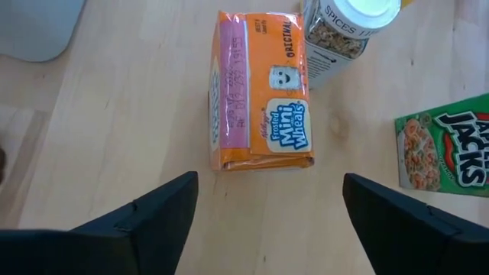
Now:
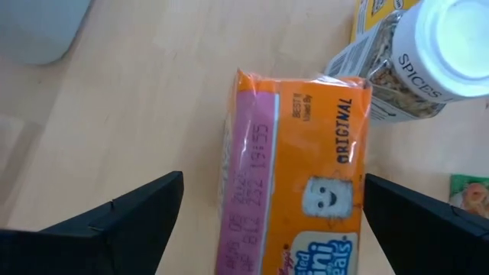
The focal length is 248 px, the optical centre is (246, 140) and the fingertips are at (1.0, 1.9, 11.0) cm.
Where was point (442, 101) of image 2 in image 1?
[359, 36]
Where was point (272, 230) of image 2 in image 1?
[253, 98]
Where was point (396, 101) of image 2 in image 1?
[333, 47]
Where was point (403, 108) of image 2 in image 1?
[338, 51]
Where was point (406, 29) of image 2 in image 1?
out of view
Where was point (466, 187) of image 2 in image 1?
[405, 125]
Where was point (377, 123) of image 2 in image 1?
[326, 73]
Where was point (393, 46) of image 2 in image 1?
[321, 3]
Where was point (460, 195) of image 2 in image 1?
[402, 132]
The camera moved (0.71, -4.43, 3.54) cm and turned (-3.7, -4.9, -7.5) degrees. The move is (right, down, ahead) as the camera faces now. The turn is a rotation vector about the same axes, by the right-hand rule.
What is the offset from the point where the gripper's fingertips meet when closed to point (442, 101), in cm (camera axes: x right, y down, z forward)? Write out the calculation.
Match in image 1: (359, 36)
Lens distortion: small
Corrected for the turn = (359, 36) rotated by (3.7, 4.9, 7.5) degrees = (404, 30)
Disparity in y = 30 - 101 = -71 px
Pixels from centre = 30 - 140 = -110 px
Depth = (focal length * move down - pixels from centre * move ahead) / disparity = (248 * (-4.43) - (-110) * 3.54) / (-71) = (-1098.64 - (-389.4)) / (-71) = -709.24 / (-71) = 10.0 cm
Right of the camera = (x - centre x) * depth / focal length = (442 - 246) * 10.0 / 248 = 7.9 cm
Down from the camera = (y - centre y) * depth / focal length = (101 - 140) * 10.0 / 248 = -1.6 cm
From the fingertips = (right, down, depth) - fingertips = (7.9, -1.6, 10.0) - (1.0, 1.9, 11.0) = (6.9, -3.5, -1.0) cm
Between the fingers? no
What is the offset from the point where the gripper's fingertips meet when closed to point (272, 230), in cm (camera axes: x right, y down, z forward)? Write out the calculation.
Match in image 1: (253, 98)
Lens distortion: small
Corrected for the turn = (253, 98) rotated by (3.7, 4.9, 7.5) degrees = (281, 84)
Disparity in y = 84 - 230 = -146 px
Pixels from centre = 84 - 140 = -56 px
Depth = (focal length * move down - pixels from centre * move ahead) / disparity = (248 * (-4.43) - (-56) * 3.54) / (-146) = (-1098.64 - (-198.24)) / (-146) = -900.4 / (-146) = 6.2 cm
Right of the camera = (x - centre x) * depth / focal length = (272 - 246) * 6.2 / 248 = 0.7 cm
Down from the camera = (y - centre y) * depth / focal length = (230 - 140) * 6.2 / 248 = 2.2 cm
From the fingertips = (right, down, depth) - fingertips = (0.7, 2.2, 6.2) - (1.0, 1.9, 11.0) = (-0.3, 0.3, -4.8) cm
Between the fingers? maybe
